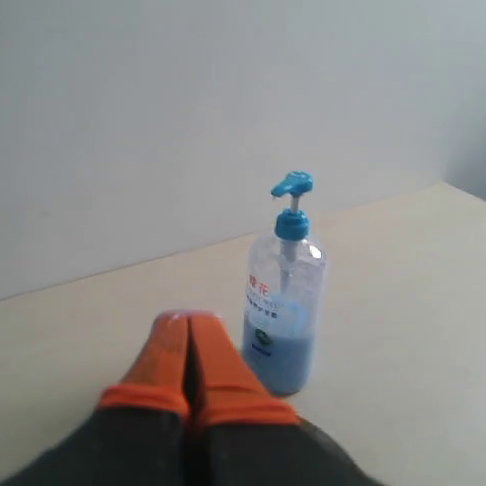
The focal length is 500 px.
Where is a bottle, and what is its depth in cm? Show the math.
Position in the image: (287, 262)
Edges: (248, 279), (322, 286)
Size in the image = √((322 − 248)² + (286 − 279)²) = 74 px
Real size ≈ 7.7 cm
Depth = focal length × real size ÷ size in the image = 500 × 7.7 ÷ 74 = 52.0 cm
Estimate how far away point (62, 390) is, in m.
0.591
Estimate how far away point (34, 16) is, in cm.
57.3
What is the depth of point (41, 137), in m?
0.641
